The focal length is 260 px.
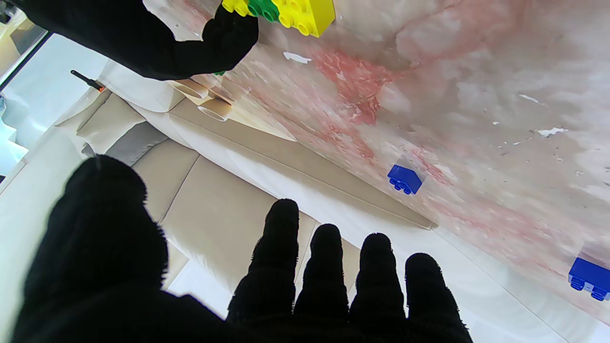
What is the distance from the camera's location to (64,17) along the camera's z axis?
158 mm

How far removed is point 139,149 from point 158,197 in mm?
184

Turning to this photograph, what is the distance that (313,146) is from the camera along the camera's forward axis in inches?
20.66

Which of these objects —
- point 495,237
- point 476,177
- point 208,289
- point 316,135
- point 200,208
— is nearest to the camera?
point 476,177

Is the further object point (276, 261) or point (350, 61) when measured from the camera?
point (350, 61)

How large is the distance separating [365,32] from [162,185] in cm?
65.7

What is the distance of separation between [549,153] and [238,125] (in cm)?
61.4

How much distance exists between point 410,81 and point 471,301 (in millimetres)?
425

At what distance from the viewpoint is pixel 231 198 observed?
610 millimetres

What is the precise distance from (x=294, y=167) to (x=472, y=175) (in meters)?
0.392

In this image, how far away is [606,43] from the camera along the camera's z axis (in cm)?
9.3

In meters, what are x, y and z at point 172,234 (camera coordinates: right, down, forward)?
(-0.318, 0.137, 0.606)

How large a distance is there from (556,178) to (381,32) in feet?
0.493

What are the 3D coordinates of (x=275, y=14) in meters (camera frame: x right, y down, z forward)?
(-0.022, -0.107, 0.173)

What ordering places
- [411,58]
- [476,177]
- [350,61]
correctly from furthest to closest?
[476,177] > [350,61] > [411,58]

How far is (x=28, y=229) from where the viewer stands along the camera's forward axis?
723 mm

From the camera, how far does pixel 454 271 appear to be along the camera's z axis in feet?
1.457

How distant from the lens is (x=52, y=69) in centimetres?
195.7

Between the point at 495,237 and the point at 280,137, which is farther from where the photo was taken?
the point at 280,137

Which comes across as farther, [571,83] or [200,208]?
[200,208]

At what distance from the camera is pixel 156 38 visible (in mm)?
190

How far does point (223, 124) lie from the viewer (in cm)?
68.1

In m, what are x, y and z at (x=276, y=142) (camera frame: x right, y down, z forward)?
(-0.075, -0.079, 0.617)
